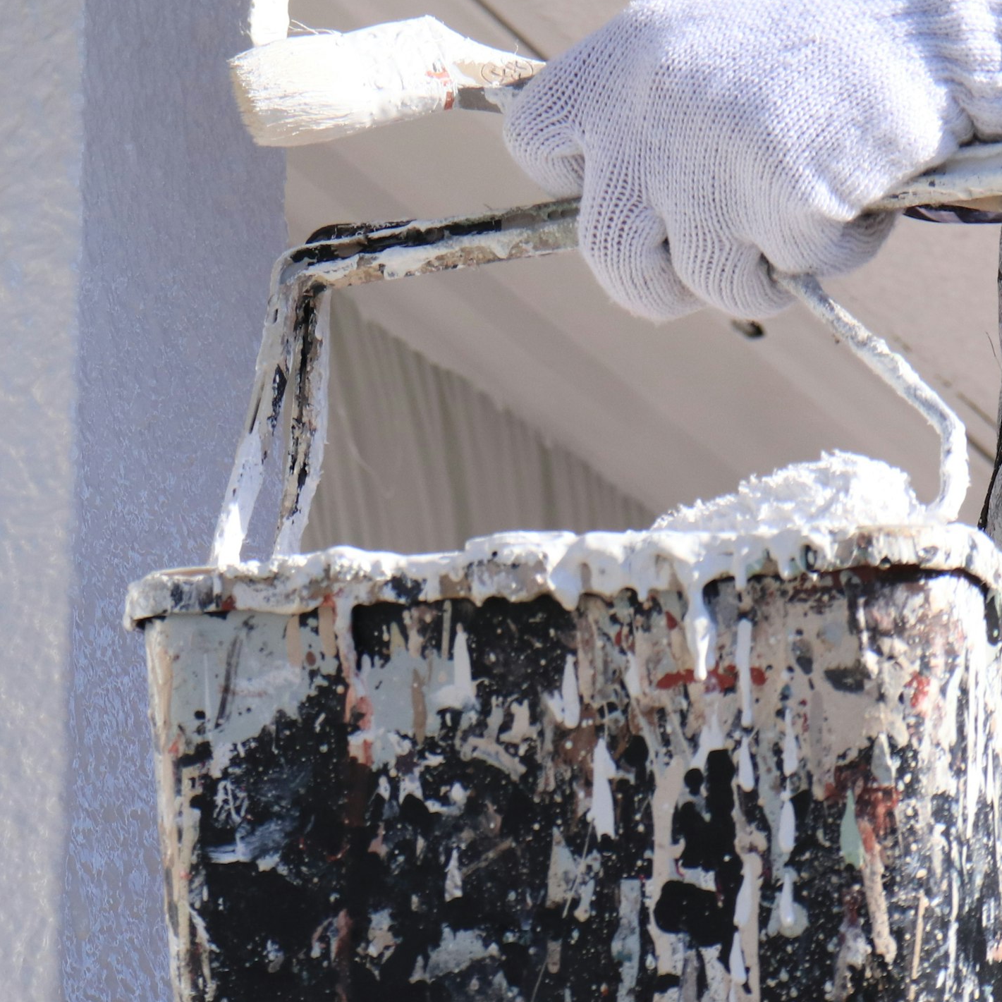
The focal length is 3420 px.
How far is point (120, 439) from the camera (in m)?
1.076
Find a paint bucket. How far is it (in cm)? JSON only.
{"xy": [623, 759], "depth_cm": 77.4}
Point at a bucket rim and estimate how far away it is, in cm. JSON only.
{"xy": [556, 572], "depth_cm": 77.1}
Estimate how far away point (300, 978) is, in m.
0.789
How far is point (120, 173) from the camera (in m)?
1.084
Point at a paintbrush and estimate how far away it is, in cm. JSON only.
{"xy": [369, 81], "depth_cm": 90.6}
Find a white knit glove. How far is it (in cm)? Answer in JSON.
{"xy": [772, 108], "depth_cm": 80.6}
